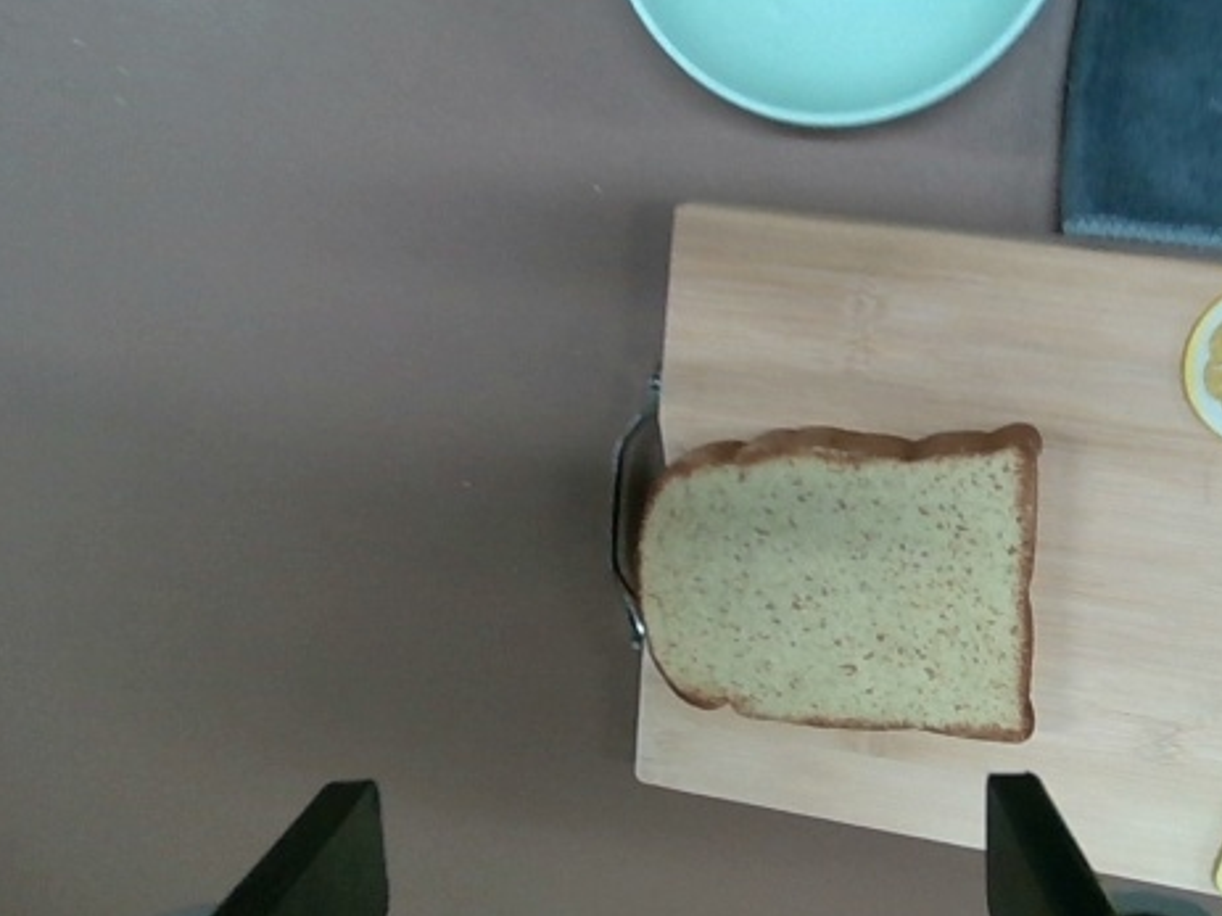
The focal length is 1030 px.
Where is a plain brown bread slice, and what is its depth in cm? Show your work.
Pixel: (835, 579)
Edges: (639, 575), (1027, 583)
Apparent size = √((1027 - 639)² + (583 - 575)²) = 388 px
Real size ≈ 13.9 cm
Depth = focal length · real size / apparent size = 1030 · 13.9 / 388 = 36.9 cm
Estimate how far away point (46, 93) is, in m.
0.394
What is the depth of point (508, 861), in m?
0.461
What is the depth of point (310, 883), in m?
0.123
